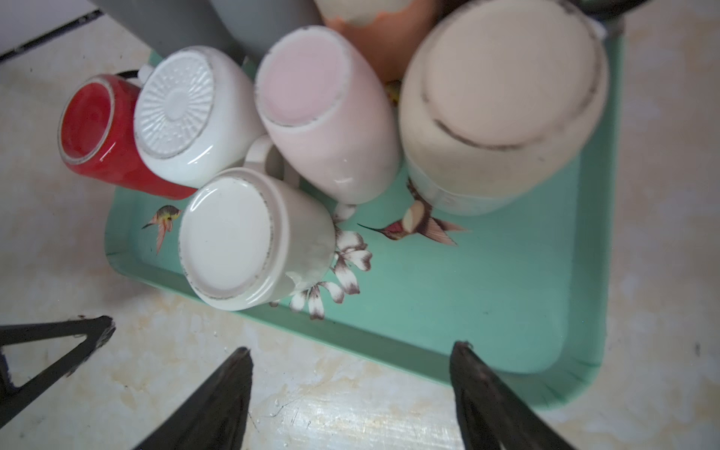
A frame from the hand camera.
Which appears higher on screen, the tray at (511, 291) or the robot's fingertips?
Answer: The tray at (511, 291).
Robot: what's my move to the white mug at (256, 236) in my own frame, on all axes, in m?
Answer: 0.056 metres left, 0.013 metres up, 0.062 metres forward.
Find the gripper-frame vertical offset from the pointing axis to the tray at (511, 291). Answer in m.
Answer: 0.035 metres down.
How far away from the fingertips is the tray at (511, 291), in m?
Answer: 0.139 metres.
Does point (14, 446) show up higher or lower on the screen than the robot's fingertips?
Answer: Lower.
